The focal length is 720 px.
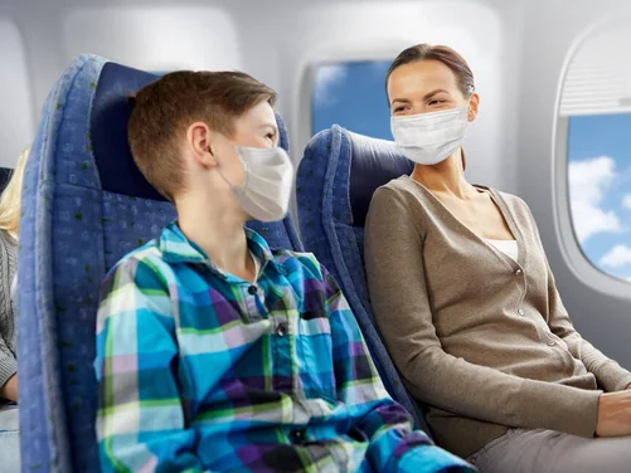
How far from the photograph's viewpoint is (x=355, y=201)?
187cm

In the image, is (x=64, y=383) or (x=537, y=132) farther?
(x=537, y=132)

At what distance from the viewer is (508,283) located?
5.61 ft

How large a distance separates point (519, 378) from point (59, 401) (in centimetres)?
89

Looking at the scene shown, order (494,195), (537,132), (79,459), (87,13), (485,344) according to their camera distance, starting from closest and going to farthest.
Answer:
1. (79,459)
2. (485,344)
3. (494,195)
4. (537,132)
5. (87,13)

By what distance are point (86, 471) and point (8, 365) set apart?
0.98m

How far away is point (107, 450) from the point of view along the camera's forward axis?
1040mm

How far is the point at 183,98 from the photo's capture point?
51.4 inches

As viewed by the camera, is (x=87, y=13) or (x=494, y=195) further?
(x=87, y=13)

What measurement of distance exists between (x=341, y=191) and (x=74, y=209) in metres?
0.75

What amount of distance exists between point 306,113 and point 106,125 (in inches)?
95.9

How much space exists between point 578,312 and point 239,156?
100 inches

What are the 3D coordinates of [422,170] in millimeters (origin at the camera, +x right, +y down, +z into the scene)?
(289, -178, 1939)

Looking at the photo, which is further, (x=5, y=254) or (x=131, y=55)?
(x=131, y=55)

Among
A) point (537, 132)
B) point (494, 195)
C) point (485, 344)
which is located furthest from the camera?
point (537, 132)

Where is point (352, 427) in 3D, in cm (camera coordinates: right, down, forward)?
(7, 35, 131)

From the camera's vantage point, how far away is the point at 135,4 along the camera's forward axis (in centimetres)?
409

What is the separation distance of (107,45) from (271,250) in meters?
3.14

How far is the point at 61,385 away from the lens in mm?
1157

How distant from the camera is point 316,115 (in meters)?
3.70

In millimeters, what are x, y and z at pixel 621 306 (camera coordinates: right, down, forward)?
(1404, 321, 3278)

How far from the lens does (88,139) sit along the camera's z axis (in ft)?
4.23

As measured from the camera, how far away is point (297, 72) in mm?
3789
